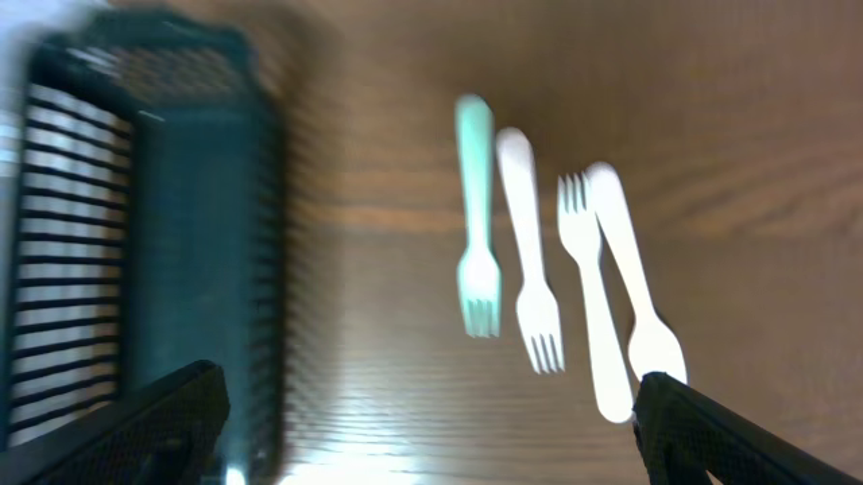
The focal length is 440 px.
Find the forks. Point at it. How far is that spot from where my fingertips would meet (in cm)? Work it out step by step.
Where the fingertips would meet: at (426, 401), depth: about 9.5 cm
Forks: at (523, 243), depth: about 29.5 cm
Forward = object depth - fingertip depth = 29.5 - 9.5 = 20.0 cm
Right of the fingertips: about 6.5 cm
Down from the fingertips: about -3.3 cm
Distance = sqrt(forward^2 + right^2 + down^2) = sqrt(20.0^2 + 6.5^2 + (-3.3)^2) = 21.3 cm
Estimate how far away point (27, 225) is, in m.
0.229
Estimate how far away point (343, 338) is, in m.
0.295
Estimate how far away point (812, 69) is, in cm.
29.9
